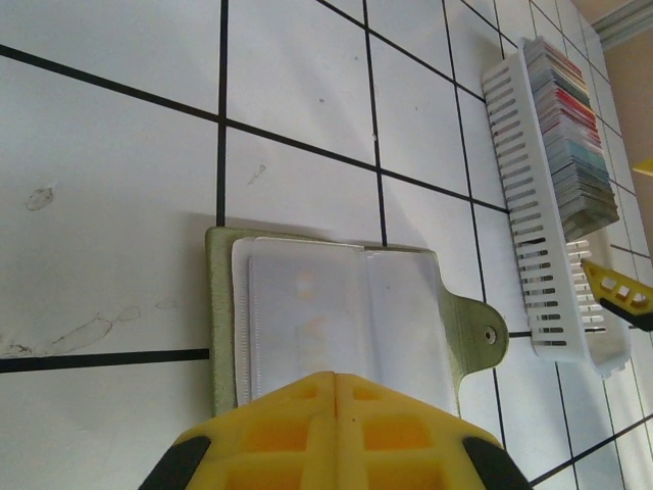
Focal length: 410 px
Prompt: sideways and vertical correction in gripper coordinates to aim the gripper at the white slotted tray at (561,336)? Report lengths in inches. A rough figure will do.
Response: 7in right, then 4in down

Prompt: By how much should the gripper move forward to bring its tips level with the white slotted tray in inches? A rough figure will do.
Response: 6in

